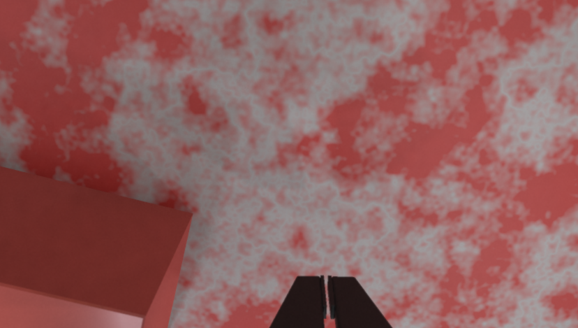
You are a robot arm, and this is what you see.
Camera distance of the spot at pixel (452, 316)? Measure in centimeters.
17.8 centimeters
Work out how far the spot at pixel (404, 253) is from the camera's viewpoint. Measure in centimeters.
17.0 centimeters
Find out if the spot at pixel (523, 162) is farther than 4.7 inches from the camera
yes
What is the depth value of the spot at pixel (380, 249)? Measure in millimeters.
169 millimeters
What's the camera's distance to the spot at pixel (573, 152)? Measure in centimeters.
15.7 centimeters
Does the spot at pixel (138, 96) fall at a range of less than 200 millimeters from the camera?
yes
